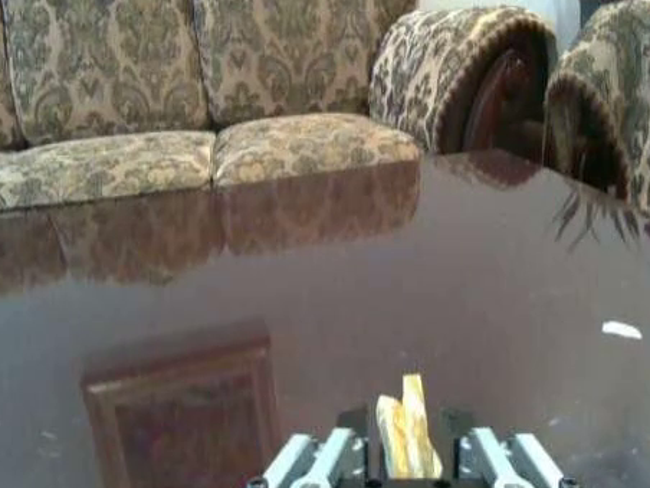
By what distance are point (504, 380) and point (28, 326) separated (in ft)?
1.116

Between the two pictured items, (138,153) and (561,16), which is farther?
(561,16)

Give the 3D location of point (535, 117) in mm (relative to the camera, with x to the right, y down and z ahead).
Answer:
(541, -244, 1160)

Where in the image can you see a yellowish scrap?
(406, 439)

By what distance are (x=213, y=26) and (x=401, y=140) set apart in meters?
0.728

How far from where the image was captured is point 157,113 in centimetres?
150.2

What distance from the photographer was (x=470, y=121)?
1.112 m

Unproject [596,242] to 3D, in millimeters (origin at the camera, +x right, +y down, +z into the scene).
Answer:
(248, -1, 404)

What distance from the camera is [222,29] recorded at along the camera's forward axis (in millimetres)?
1514

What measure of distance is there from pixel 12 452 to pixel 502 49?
1093 millimetres

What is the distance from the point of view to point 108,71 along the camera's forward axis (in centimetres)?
147.6

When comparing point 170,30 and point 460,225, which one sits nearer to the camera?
point 460,225

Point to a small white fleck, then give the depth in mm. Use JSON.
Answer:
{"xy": [621, 330], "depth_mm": 281}

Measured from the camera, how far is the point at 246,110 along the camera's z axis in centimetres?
153.7

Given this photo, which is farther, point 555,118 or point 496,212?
point 555,118

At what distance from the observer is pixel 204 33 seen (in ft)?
4.987

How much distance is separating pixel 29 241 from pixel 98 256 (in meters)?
0.109

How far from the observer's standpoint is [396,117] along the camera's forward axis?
1.342m

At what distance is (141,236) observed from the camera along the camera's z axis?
1.706 feet
